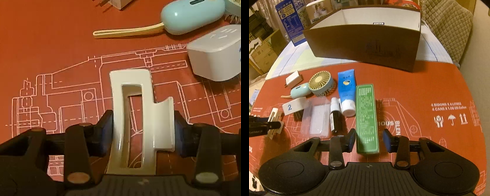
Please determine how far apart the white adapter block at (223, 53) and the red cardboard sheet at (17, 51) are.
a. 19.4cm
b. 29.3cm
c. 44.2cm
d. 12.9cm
a. 19.4cm
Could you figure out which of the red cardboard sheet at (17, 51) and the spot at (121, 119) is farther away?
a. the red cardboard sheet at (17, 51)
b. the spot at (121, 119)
a. the red cardboard sheet at (17, 51)
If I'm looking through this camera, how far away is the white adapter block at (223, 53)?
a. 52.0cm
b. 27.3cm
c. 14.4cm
c. 14.4cm
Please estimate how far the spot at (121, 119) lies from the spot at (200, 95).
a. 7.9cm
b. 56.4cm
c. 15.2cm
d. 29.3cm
a. 7.9cm
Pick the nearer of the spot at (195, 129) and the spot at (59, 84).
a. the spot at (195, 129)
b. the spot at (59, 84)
a. the spot at (195, 129)
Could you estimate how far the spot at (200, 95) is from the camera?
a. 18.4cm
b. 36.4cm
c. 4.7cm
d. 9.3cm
a. 18.4cm
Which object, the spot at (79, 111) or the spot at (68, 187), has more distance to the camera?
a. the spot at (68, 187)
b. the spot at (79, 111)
b. the spot at (79, 111)
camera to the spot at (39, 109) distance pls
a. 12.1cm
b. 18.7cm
b. 18.7cm
